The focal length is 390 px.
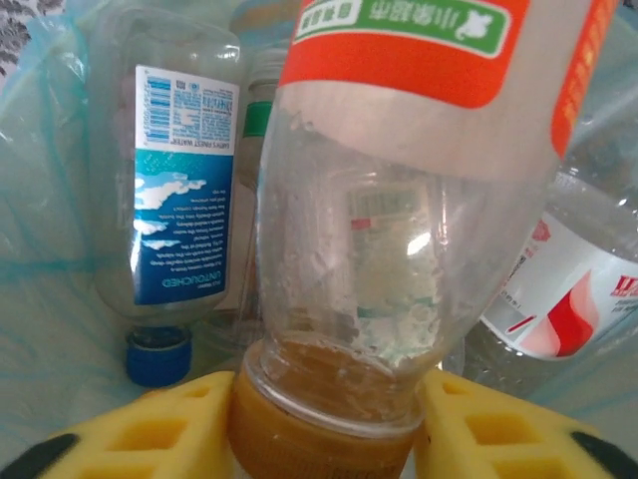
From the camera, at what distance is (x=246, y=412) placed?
0.07 metres

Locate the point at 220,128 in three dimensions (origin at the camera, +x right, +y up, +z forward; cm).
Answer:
(-4.0, 4.7, 15.9)

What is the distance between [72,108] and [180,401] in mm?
137

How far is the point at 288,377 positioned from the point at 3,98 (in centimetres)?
14.7

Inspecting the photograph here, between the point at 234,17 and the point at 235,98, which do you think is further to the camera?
the point at 234,17

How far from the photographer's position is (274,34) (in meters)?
0.21

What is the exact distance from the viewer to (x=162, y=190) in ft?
0.50

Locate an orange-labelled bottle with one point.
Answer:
(389, 230)

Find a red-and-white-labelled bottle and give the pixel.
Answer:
(573, 289)

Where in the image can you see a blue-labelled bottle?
(180, 200)

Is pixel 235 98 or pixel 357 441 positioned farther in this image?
pixel 235 98

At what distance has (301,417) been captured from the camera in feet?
0.23

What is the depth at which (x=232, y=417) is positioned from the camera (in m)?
0.08

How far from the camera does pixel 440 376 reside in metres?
0.09

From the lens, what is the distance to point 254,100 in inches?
8.32

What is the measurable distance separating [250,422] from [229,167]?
11.9 cm

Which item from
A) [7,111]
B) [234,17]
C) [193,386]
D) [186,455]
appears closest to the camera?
[186,455]

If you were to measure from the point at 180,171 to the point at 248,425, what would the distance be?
109mm

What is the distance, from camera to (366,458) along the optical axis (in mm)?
70

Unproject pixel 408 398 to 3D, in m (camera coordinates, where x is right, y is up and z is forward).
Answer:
(0.017, -0.030, 0.076)
